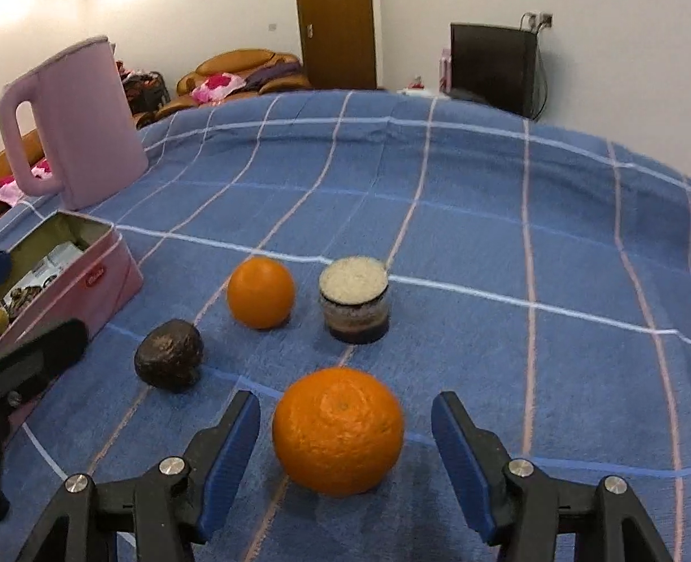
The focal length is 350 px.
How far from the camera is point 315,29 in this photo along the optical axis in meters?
3.31

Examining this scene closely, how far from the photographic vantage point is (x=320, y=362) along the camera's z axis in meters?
0.16

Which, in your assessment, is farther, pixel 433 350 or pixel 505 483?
pixel 433 350

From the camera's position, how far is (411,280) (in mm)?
201

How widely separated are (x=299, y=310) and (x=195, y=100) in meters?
3.56

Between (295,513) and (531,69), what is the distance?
1.61m

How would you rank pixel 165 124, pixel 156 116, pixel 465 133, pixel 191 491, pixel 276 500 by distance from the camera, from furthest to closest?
pixel 156 116 → pixel 165 124 → pixel 465 133 → pixel 276 500 → pixel 191 491

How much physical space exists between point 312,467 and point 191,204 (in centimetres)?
27.5

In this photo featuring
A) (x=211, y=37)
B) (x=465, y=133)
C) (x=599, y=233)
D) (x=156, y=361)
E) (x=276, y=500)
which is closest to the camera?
(x=276, y=500)

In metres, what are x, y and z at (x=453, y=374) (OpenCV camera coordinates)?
(0.050, 0.042, 0.150)

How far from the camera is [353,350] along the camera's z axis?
166 millimetres

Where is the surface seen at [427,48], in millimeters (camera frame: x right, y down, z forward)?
(674, -1942, 2359)

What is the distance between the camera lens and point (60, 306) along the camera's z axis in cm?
15.6

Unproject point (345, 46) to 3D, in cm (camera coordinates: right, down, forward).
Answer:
(0.4, -285.4, 350.4)

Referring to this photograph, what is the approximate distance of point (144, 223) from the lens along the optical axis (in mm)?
283

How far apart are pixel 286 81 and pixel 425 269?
10.798ft

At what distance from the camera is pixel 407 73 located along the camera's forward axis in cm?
297.2

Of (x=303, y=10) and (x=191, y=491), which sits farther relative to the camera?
(x=303, y=10)

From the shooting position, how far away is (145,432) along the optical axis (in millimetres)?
133

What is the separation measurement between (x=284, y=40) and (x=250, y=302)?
14.167 ft

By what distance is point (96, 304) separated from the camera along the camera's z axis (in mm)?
182

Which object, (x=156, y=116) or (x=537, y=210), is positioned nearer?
(x=537, y=210)

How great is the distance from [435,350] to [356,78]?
4.45 meters
